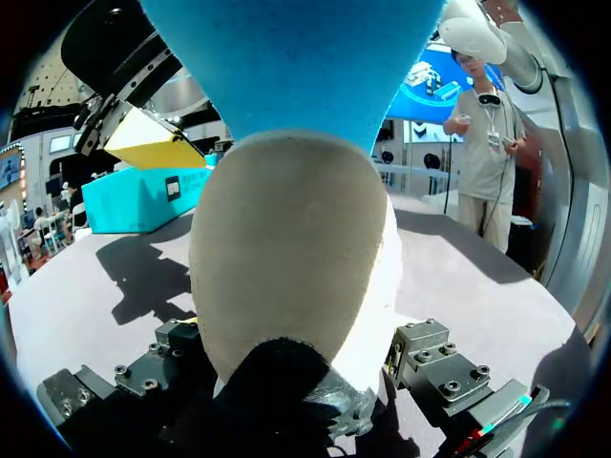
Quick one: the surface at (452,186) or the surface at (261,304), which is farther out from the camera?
The surface at (452,186)

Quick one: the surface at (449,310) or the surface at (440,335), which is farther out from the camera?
The surface at (449,310)

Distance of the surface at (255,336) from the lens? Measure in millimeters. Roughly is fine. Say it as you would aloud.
Sixty millimetres

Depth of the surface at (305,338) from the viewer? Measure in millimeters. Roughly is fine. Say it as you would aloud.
Fifty-nine millimetres

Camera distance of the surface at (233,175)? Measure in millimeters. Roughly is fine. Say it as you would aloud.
Sixty-seven millimetres

